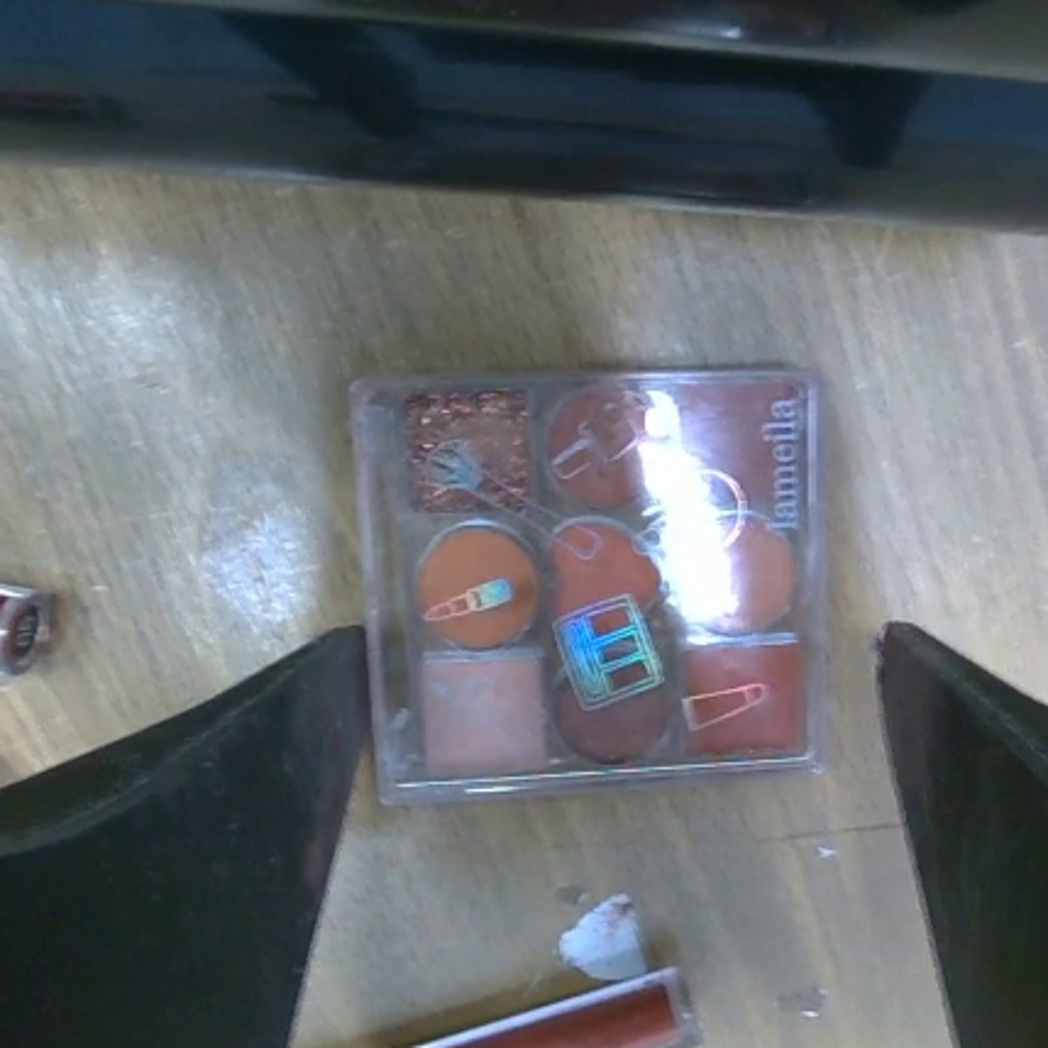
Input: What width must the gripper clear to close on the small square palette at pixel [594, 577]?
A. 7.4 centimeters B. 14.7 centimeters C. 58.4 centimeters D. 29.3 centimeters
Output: A
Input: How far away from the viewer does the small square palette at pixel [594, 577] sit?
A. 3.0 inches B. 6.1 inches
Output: B
